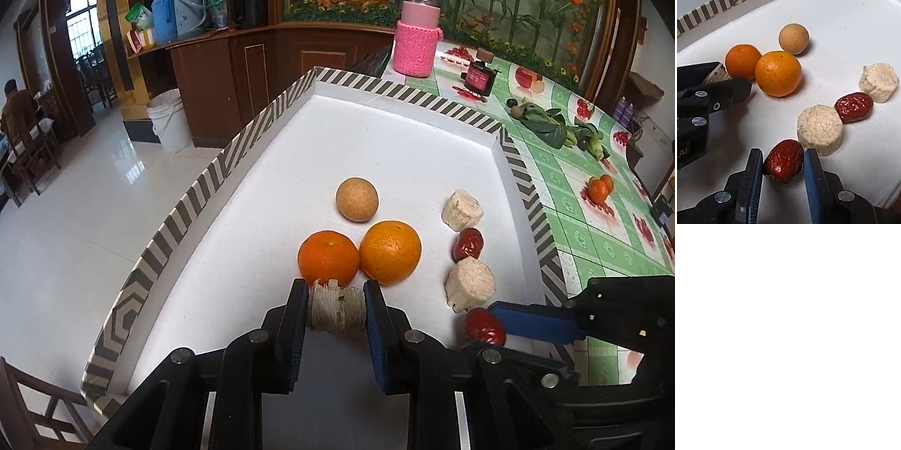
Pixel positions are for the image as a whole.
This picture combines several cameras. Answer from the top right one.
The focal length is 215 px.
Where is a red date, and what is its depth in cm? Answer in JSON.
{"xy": [783, 161], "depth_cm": 11.3}
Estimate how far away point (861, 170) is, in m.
0.126
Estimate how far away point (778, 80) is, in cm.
14.4
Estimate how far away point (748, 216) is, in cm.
7.0
